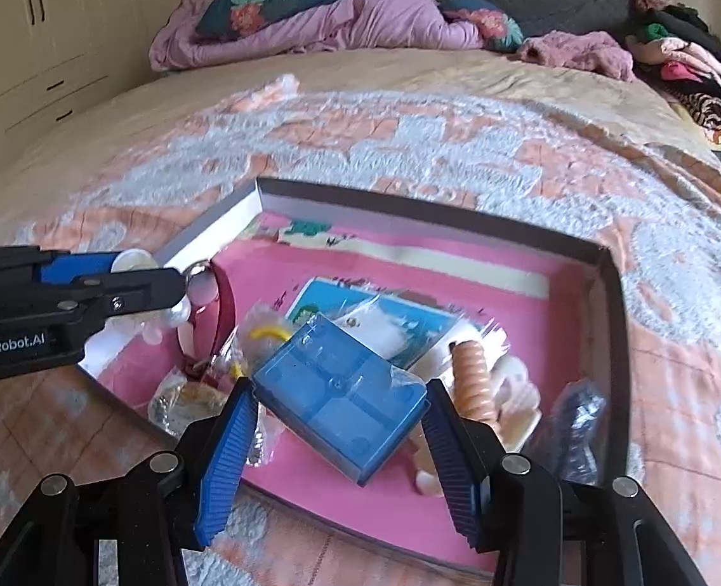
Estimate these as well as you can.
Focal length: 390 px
camera distance the spot at 468,259 minus the orange ribbed clip located at 472,374 ... 4.8 in
measured depth of the spot at 160,477 ... 2.5 in
estimated 3D distance, the orange ribbed clip located at 472,374 to the shallow box located at 612,319 ... 4.5 in
the shallow box located at 612,319 distance to camera ... 8.0 in
Euclidean the spot at 158,14–the spot at 468,259 ... 113.9 in
line length the spot at 231,53 to the spot at 283,223 ... 51.8 in
